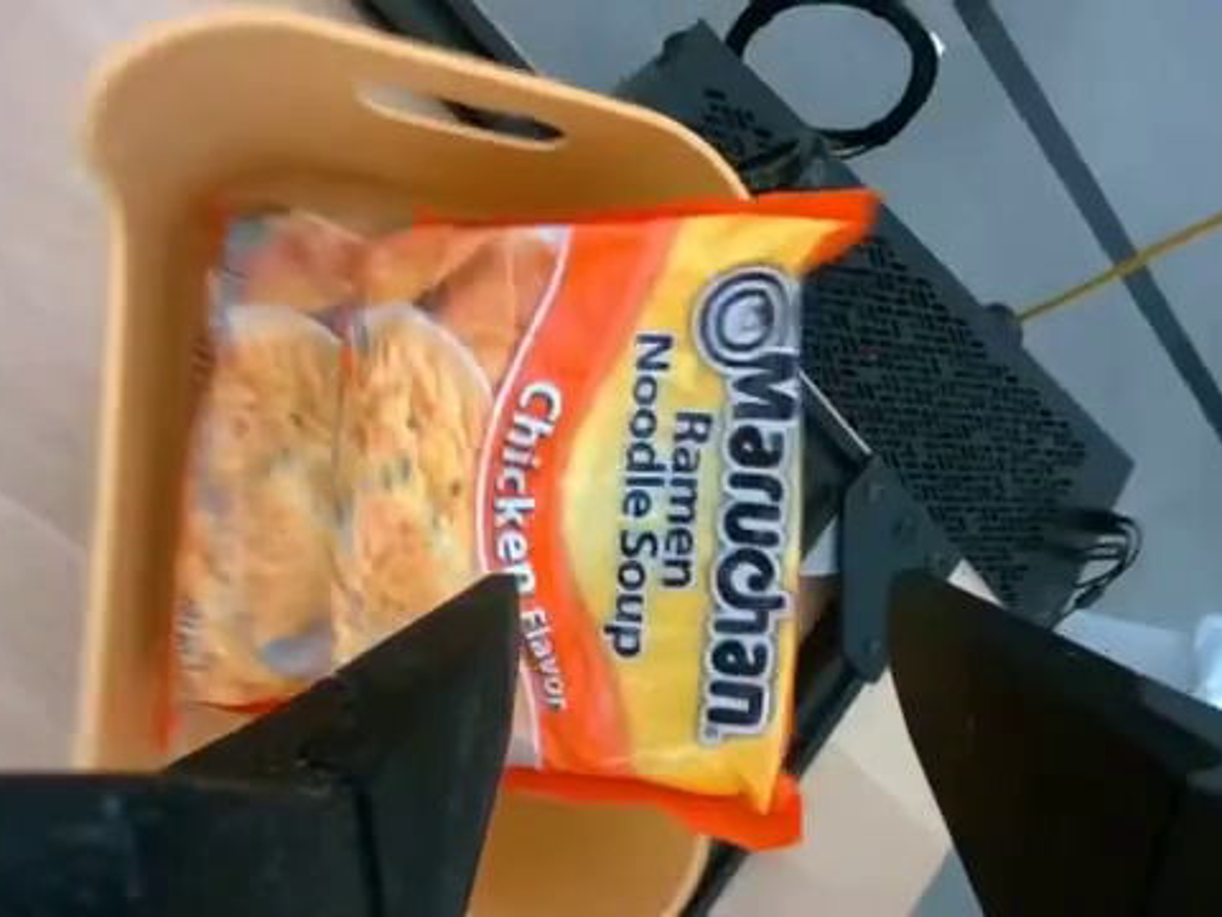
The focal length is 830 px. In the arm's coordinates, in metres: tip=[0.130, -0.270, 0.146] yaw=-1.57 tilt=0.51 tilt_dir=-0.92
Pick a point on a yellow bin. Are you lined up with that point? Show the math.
Yellow bin: pixel (240, 113)
Going straight down, the gripper lands at: (546, 540)
Error right in the picture ≈ -0.056 m
Error up in the picture ≈ 0.086 m
Picture right, in the arm's axes = (cos(yaw), sin(yaw)) = (cos(-1.57), sin(-1.57)) = (0.001, -1.000)
Picture up, in the arm's axes = (-sin(yaw), cos(yaw)) = (1.000, 0.001)
Move = error right * picture right + error up * picture up = -0.056 * (0.001, -1.000) + 0.086 * (1.000, 0.001) = (0.086, 0.056) m
Goal = tip + move = (0.130, -0.270) + (0.086, 0.056) = (0.216, -0.214) m
Length of the move = sqrt(0.086^2 + 0.056^2) = 0.103 m
Lined up (within 0.02 m)? 0.103 >= 0.02, so no
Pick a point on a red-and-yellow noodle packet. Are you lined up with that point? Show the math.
Red-and-yellow noodle packet: pixel (561, 419)
Going straight down, the gripper lands at: (546, 540)
Error right in the picture ≈ 0.003 m
Error up in the picture ≈ 0.024 m
Picture right, in the arm's axes = (cos(yaw), sin(yaw)) = (cos(-1.57), sin(-1.57)) = (0.001, -1.000)
Picture up, in the arm's axes = (-sin(yaw), cos(yaw)) = (1.000, 0.001)
Move = error right * picture right + error up * picture up = 0.003 * (0.001, -1.000) + 0.024 * (1.000, 0.001) = (0.024, -0.003) m
Goal = tip + move = (0.130, -0.270) + (0.024, -0.003) = (0.154, -0.273) m
Length of the move = sqrt(0.024^2 + (-0.003)^2) = 0.024 m
Lined up (within 0.02 m)? 0.024 >= 0.02, so no
